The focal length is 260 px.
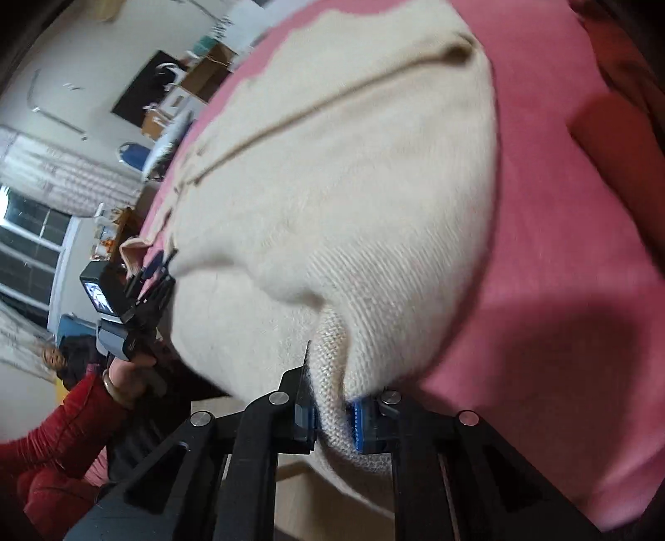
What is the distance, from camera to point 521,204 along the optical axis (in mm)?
87

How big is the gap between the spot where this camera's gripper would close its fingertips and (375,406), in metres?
0.051

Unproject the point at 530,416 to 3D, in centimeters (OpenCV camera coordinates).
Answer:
(7.4, 5.0, 6.5)

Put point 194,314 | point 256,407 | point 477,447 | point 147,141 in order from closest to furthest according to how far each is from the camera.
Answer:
point 477,447 < point 256,407 < point 194,314 < point 147,141

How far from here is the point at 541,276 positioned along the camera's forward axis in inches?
3.01

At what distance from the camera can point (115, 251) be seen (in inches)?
49.78

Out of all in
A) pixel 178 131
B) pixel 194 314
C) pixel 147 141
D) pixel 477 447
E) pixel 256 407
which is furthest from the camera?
pixel 147 141

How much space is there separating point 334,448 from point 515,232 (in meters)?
0.111

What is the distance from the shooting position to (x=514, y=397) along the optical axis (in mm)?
72

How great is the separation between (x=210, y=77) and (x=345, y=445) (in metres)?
2.730

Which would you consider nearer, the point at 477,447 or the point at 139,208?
the point at 477,447

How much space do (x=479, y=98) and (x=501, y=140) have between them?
39 mm

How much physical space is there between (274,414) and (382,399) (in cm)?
3.6

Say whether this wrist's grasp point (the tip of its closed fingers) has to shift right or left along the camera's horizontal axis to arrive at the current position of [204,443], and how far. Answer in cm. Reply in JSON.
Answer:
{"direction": "left", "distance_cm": 3.8}

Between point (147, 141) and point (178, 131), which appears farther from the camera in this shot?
point (147, 141)

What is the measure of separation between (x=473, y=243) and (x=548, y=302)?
0.041 meters

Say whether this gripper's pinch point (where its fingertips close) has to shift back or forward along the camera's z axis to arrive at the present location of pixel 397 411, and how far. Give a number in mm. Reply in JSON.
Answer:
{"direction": "back", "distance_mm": 56}

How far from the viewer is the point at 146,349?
0.208m

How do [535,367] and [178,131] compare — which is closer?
[535,367]

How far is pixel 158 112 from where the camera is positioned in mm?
1288

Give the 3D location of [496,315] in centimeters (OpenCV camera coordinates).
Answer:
(6.5, 1.3, 8.6)

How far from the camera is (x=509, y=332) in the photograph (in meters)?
0.081

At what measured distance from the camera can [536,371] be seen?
0.069 meters

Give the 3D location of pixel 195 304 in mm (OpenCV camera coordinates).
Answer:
(-121, 19, 203)

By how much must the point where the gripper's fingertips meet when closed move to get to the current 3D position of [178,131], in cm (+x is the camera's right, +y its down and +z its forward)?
(-91.2, -93.6, 99.2)

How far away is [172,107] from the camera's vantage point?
4.448ft

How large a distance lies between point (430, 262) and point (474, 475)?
0.075 metres
